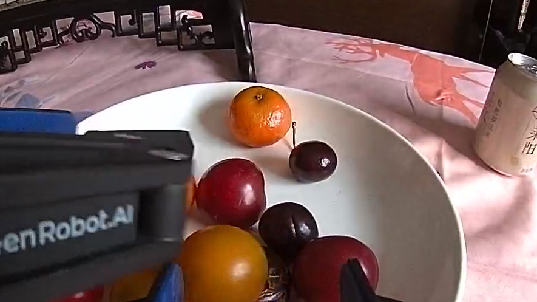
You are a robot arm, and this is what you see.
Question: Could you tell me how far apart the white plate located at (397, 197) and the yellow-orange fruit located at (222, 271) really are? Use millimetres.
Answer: 127 millimetres

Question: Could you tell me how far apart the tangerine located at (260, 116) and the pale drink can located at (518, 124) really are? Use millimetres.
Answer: 198 millimetres

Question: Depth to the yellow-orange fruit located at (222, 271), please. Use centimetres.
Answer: 14.0 centimetres

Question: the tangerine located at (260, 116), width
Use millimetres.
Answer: 44 millimetres

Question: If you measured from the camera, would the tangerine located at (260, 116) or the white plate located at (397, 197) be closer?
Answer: the white plate

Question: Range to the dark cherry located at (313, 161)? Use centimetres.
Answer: 23.0 centimetres

